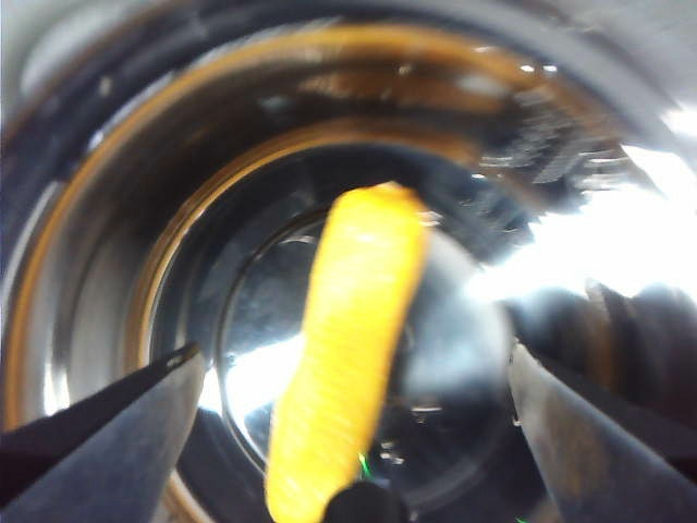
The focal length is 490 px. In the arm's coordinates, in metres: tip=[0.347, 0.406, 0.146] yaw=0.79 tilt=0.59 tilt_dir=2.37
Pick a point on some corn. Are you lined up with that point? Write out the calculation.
Corn: at (346, 361)
Spot straight below the gripper: (356, 357)
Error right in the image ≈ -0.003 m
Error up in the image ≈ -0.001 m
Image right, in the arm's axes = (cos(yaw), sin(yaw)) = (cos(0.79), sin(0.79)) = (0.704, 0.710)
Image up, in the arm's axes = (-sin(yaw), cos(yaw)) = (-0.710, 0.704)
Move = error right * image right + error up * image up = -0.003 * (0.704, 0.710) + (-0.001) * (-0.710, 0.704) = (-0.001, -0.003) m
New position = tip + move = (0.347, 0.406) + (-0.001, -0.003) = (0.346, 0.403) m
Distance to move = sqrt((-0.001)^2 + (-0.003)^2) = 0.003 m
Lined up (within 0.02 m)? 0.003 < 0.02, so yes
